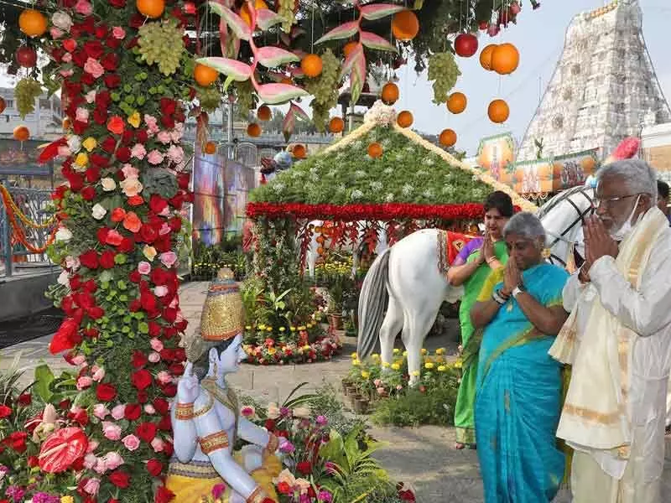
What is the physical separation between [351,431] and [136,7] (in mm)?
2809

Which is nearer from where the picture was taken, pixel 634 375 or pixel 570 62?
pixel 634 375

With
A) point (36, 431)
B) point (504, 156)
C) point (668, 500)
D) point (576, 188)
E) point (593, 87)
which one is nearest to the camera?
point (36, 431)

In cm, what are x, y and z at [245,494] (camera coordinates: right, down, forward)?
(-41, 110, 257)

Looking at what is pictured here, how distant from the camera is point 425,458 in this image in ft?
15.4

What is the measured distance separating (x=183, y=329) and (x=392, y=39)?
1886 millimetres

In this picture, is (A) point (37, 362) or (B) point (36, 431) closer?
(B) point (36, 431)

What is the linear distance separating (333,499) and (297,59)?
2337 millimetres

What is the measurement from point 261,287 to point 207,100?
222 inches

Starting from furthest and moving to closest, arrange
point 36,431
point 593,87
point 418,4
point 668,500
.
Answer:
point 593,87 > point 668,500 > point 36,431 > point 418,4

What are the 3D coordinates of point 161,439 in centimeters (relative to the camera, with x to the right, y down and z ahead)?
(-89, 96, 291)

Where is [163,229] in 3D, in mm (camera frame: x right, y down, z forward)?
(-849, -109, 2806)

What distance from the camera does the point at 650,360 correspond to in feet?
8.50

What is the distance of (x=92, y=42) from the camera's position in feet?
8.69

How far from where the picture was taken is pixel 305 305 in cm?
843

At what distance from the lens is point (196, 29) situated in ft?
9.65

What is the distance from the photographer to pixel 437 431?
5284 mm

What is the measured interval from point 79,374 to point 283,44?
200 cm

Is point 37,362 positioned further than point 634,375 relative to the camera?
Yes

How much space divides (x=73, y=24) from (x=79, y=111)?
1.32 ft

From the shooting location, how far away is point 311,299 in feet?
29.4

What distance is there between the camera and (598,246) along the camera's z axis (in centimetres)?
264

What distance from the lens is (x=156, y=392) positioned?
116 inches
